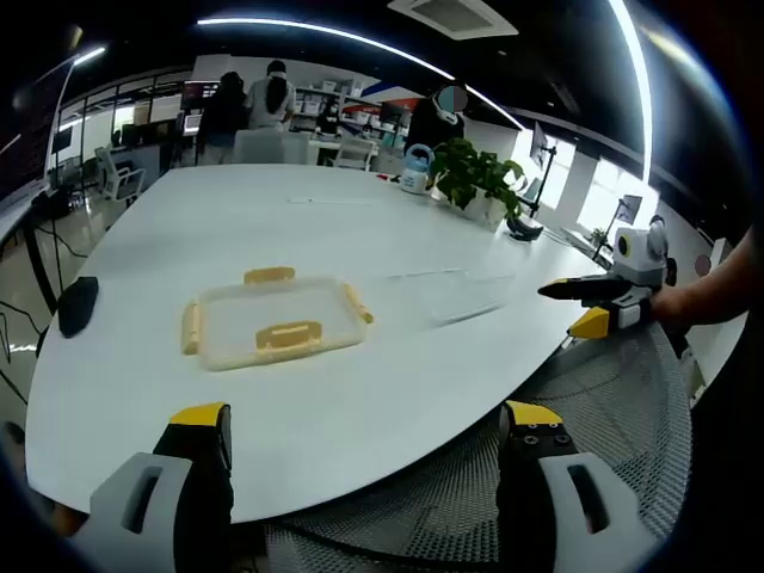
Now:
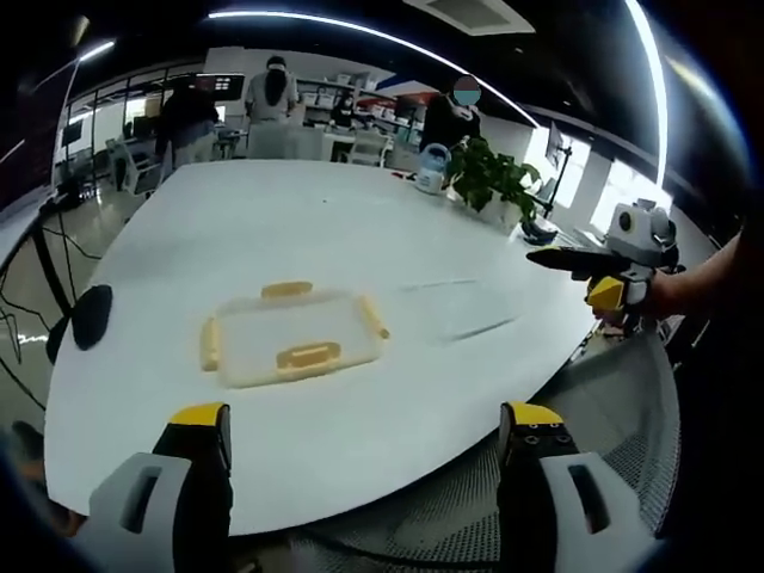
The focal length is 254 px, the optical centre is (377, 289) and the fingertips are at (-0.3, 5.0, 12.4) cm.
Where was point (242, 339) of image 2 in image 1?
[223, 323]
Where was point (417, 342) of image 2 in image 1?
[402, 326]
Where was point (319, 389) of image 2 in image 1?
[301, 372]
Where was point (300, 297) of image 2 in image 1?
[283, 283]
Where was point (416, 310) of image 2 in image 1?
[400, 297]
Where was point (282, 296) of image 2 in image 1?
[265, 282]
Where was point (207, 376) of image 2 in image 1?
[187, 359]
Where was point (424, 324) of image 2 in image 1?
[409, 309]
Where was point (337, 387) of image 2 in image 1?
[319, 370]
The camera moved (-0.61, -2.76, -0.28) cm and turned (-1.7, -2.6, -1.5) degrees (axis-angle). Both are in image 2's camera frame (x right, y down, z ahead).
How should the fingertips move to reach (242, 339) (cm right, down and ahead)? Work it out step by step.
In image 1: (223, 323)
Lens distortion: too large to triangulate
Depth ≈ 23.2 cm
Right of the camera ≈ -13.9 cm
Down from the camera ≈ 5.2 cm
Offset = (right, down, depth) - fingertips = (-13.9, 5.2, 23.2) - (-0.3, 5.0, 12.4) = (-13.6, 0.2, 10.8) cm
Is that point where the fingertips would close? no
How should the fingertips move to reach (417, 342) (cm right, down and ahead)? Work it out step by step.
In image 1: (402, 326)
Lens distortion: small
Corrected for the turn = (402, 326) rotated by (1.7, 2.6, 1.5) degrees = (413, 319)
Disparity in y = 319 - 342 = -23 px
Pixels from centre = 319 - 289 = 30 px
Depth = (focal length × move down - pixels from centre × move ahead) / disparity = (254 × (-2.76) - 30 × (-0.28)) / (-23) = (-701.04 - (-8.4)) / (-23) = -692.64 / (-23) = 30.1 cm
Right of the camera ≈ 4.9 cm
Down from the camera ≈ 6.4 cm
Offset = (right, down, depth) - fingertips = (4.9, 6.4, 30.1) - (-0.3, 5.0, 12.4) = (5.2, 1.4, 17.7) cm
Is that point where the fingertips would close? no
